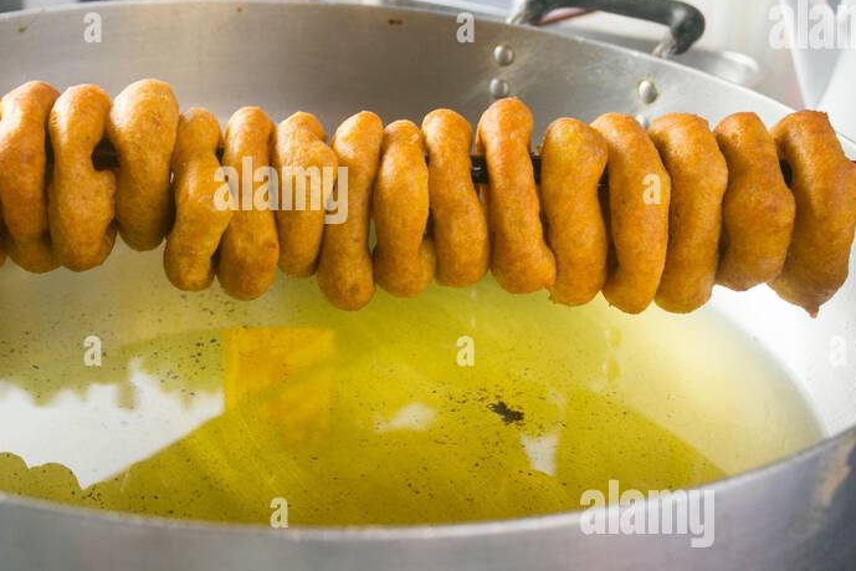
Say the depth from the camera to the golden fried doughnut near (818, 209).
approximately 0.781m
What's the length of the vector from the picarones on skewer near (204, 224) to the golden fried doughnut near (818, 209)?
approximately 0.270m
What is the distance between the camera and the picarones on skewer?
approximately 0.788m
